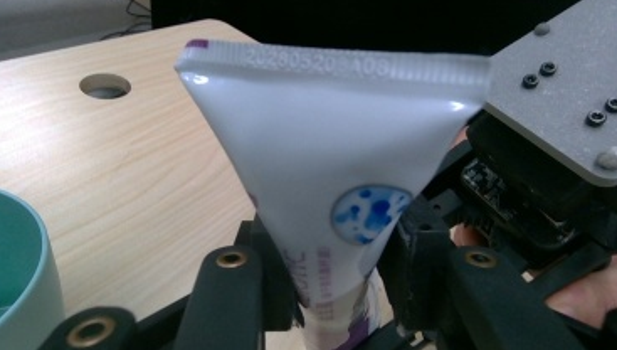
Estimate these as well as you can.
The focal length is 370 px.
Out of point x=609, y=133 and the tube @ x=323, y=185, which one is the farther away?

Point x=609, y=133.

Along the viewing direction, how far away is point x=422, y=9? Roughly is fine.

90cm.

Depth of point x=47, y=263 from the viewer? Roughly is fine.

15cm.

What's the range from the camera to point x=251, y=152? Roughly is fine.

6cm.

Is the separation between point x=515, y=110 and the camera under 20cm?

Yes.

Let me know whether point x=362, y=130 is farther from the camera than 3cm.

Yes.

